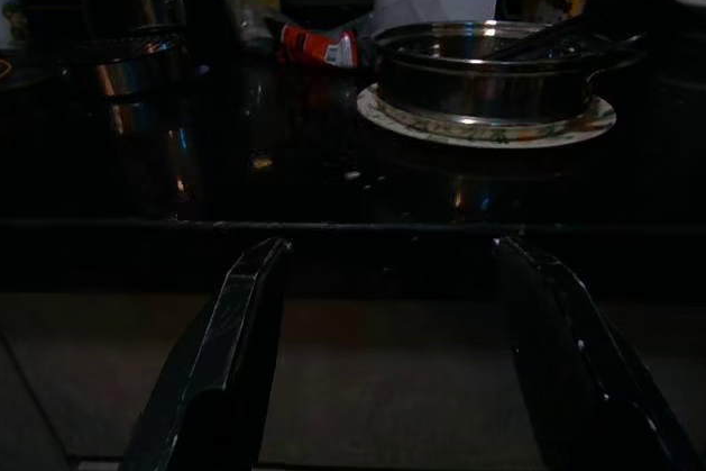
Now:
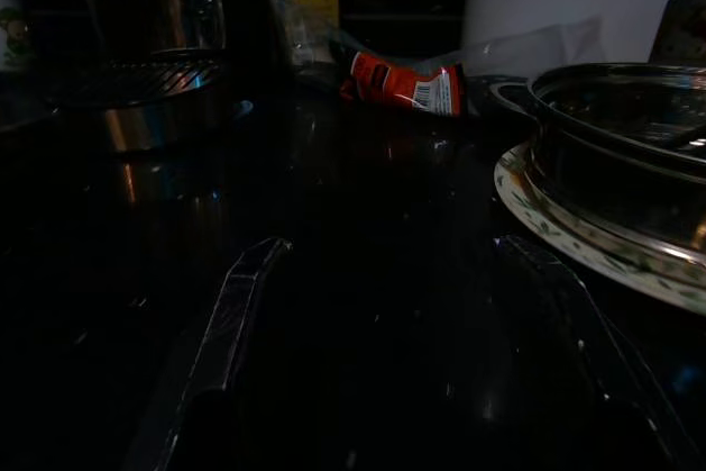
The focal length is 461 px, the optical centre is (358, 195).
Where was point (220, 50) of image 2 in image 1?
[181, 26]
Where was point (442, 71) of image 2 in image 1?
[345, 35]
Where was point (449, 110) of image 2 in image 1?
[350, 63]
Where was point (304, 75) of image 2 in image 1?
[250, 46]
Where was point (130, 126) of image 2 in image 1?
[117, 76]
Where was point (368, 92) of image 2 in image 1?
[295, 55]
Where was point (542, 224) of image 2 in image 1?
[377, 115]
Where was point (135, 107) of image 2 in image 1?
[119, 63]
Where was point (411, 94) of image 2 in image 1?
[323, 54]
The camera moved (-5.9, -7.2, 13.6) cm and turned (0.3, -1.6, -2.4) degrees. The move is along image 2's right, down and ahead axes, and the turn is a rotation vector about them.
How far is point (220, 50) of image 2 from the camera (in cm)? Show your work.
Same point in image 1: (181, 26)
Lens distortion: small
With the camera's turn undone = (181, 26) rotated by (-0.3, 1.6, 2.4) degrees = (203, 24)
Shift in y = 24 - 50 = -26 px
Pixels from centre = 24 - 195 = -171 px
Depth = (focal length * move down - pixels from centre * move ahead) / shift = (461 * (-7.2) - (-171) * 13.6) / (-26) = (-3319.2 - (-2325.6)) / (-26) = -993.6 / (-26) = 38.2 cm
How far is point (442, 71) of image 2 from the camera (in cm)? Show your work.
Same point in image 1: (345, 35)
Lens distortion: small
With the camera's turn undone = (345, 35) rotated by (-0.3, 1.6, 2.4) degrees = (365, 38)
Shift in x = 365 - 442 = -77 px
Pixels from centre = 365 - 358 = 7 px
Depth = (focal length * move right - pixels from centre * move ahead) / shift = (461 * (-5.9) - 7 * 13.6) / (-77) = (-2719.9 - 95.2) / (-77) = -2815.1 / (-77) = 36.6 cm
